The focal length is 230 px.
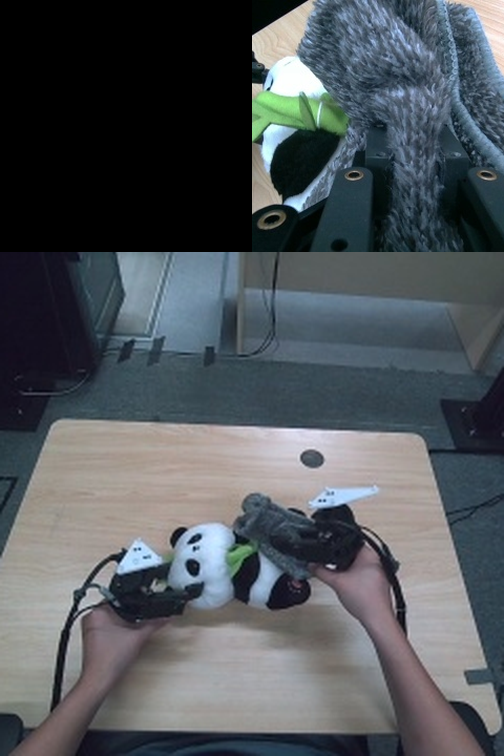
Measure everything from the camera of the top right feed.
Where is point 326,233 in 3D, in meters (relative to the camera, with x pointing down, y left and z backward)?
(0.023, 0.011, -0.050)

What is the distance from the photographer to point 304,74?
6.37 inches

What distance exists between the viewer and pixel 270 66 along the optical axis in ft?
1.24

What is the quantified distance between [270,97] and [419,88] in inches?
3.62

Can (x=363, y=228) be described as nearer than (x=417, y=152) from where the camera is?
Yes

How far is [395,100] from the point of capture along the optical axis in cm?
8.2

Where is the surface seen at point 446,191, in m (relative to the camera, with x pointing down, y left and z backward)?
(0.022, -0.023, -0.075)

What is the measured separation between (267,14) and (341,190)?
60.1 centimetres

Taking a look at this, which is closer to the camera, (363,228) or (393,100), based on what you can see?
(363,228)

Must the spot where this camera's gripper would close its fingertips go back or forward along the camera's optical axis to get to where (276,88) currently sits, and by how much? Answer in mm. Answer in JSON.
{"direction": "forward", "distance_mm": 53}

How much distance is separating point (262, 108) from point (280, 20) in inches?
15.90

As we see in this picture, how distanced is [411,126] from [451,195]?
0.03 m

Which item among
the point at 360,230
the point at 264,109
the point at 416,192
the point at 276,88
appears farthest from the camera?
the point at 276,88

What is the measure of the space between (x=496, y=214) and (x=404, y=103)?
1.75 inches

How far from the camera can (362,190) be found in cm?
6.4

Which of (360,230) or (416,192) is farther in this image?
(416,192)

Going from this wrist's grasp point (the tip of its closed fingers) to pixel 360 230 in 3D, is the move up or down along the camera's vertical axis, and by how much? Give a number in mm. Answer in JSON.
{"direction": "down", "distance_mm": 17}

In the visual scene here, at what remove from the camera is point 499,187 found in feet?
0.21

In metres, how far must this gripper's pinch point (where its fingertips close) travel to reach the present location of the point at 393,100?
0.03

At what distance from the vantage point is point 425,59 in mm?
81

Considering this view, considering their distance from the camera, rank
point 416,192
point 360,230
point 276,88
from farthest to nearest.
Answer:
point 276,88, point 416,192, point 360,230

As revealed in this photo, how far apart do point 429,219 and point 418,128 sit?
0.03 m

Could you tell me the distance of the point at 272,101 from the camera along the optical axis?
13.1 cm

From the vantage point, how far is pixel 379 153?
0.08 metres

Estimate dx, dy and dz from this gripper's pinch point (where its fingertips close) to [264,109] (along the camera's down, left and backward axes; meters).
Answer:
(-0.016, 0.079, -0.021)

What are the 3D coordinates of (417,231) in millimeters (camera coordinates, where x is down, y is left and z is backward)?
(34, -13, -72)

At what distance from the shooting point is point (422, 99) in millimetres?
81
